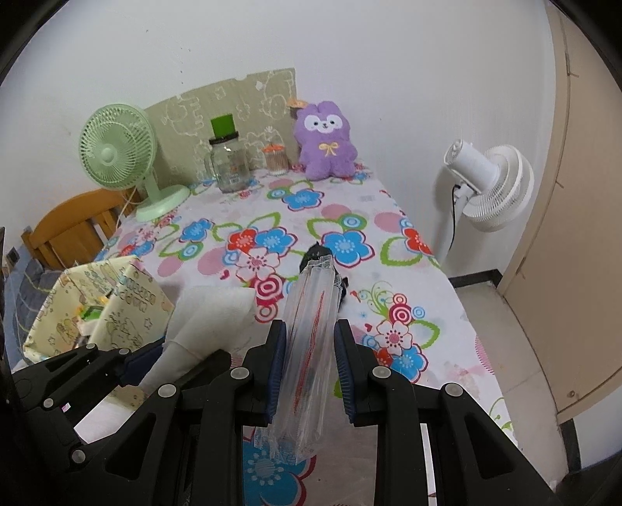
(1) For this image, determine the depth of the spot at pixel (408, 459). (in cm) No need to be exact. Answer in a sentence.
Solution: It's about 4 cm away.
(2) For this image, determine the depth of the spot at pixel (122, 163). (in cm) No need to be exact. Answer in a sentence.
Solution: It's about 36 cm away.
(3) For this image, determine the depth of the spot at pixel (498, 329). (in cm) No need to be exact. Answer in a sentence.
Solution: It's about 89 cm away.
